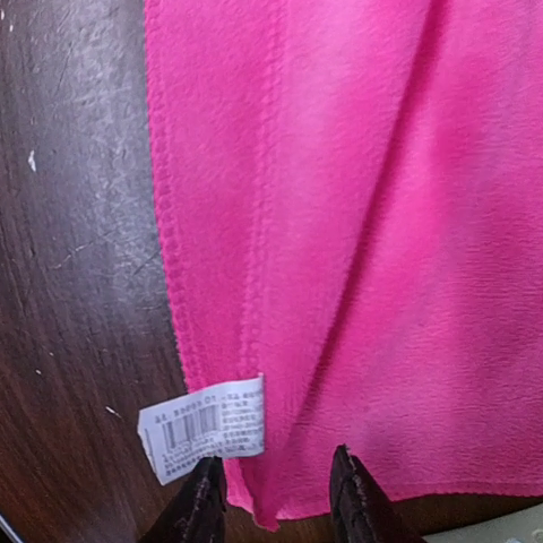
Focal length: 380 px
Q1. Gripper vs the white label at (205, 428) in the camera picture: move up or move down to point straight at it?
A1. up

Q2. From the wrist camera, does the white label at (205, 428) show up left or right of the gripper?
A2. left

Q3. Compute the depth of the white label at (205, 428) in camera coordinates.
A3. 9.0 cm

